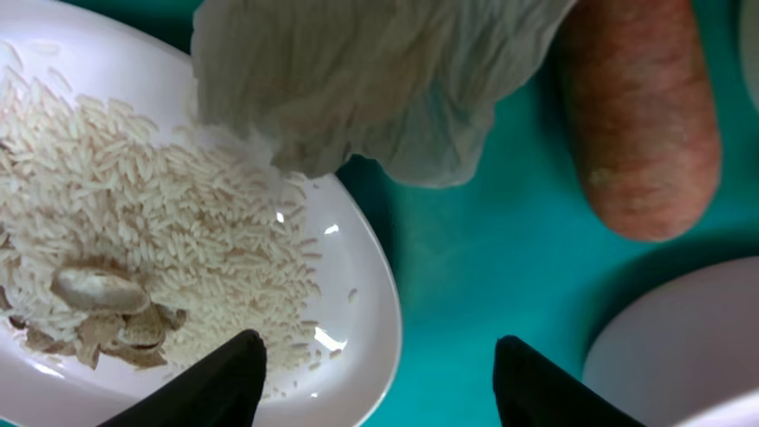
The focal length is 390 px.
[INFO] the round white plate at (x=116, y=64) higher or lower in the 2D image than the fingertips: Higher
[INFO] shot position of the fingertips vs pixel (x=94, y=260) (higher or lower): Lower
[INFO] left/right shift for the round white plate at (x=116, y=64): 67mm to the left
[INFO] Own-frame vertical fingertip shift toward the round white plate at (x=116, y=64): Up
